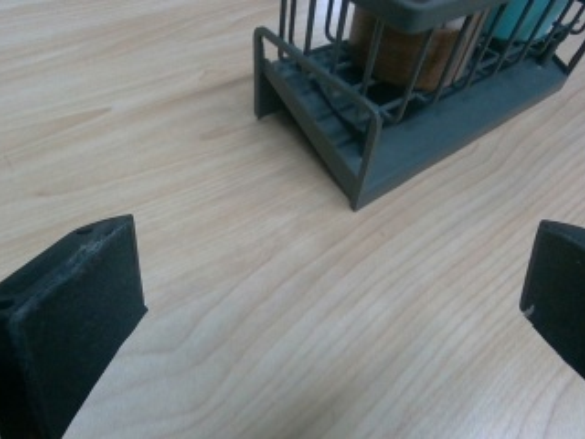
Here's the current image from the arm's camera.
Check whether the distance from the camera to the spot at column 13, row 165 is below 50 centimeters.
Yes

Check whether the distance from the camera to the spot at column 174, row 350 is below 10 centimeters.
No

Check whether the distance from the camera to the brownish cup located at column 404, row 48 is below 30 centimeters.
Yes

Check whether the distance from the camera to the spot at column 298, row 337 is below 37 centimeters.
Yes

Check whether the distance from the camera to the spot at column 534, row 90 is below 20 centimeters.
No

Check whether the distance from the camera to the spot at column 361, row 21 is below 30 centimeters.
Yes

